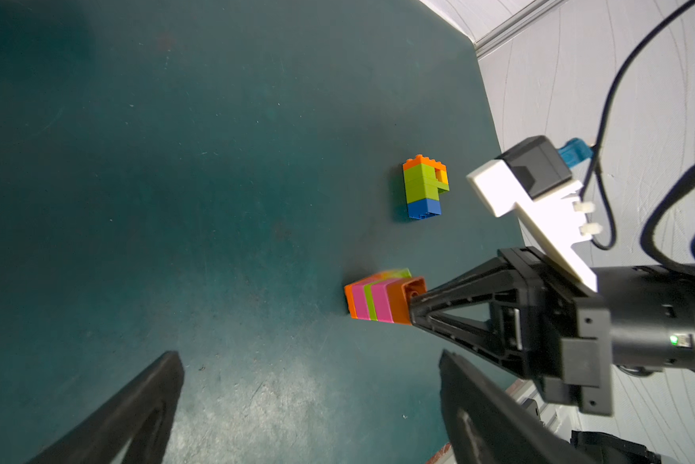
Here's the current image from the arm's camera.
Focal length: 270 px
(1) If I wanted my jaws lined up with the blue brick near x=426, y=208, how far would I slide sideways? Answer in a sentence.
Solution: Centering the tool tip on the blue brick near x=426, y=208 calls for a sideways translation of 149 mm right.
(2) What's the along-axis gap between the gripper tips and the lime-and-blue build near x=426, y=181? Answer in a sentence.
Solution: In the pointing direction, the distance still to close between the jaws and the lime-and-blue build near x=426, y=181 is 279 mm.
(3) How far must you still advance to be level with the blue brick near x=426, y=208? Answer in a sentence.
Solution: Measured along the approach axis, the fingertips are short of the blue brick near x=426, y=208 by 254 mm.
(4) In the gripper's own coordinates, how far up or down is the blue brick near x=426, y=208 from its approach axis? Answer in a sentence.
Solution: For the arm to point straight at the blue brick near x=426, y=208, its up/down shift in the tool frame is 58 mm down.
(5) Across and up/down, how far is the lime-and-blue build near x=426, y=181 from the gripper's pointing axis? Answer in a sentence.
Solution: The sideways and vertical offset from the gripper's axis to the lime-and-blue build near x=426, y=181 is 153 mm right and 32 mm down.
